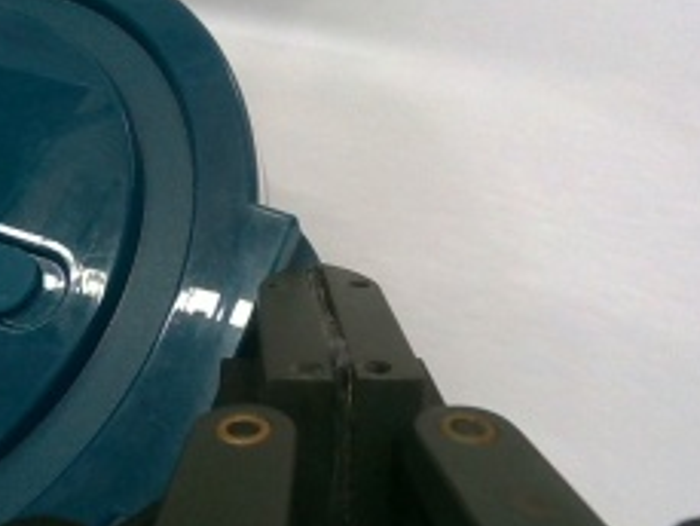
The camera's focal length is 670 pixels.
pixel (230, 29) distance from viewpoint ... 22.0 cm
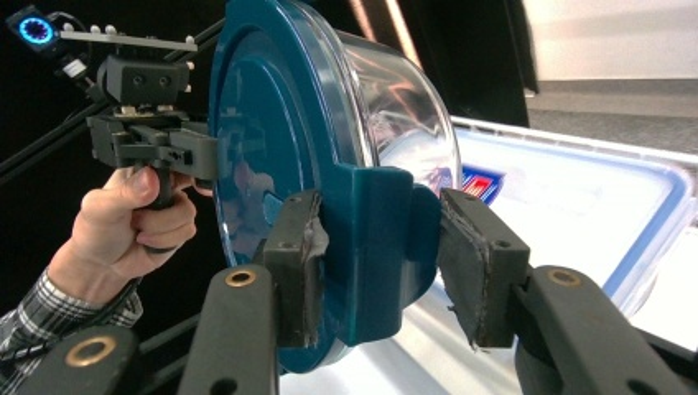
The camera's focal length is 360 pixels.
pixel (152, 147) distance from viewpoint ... 21.8 cm
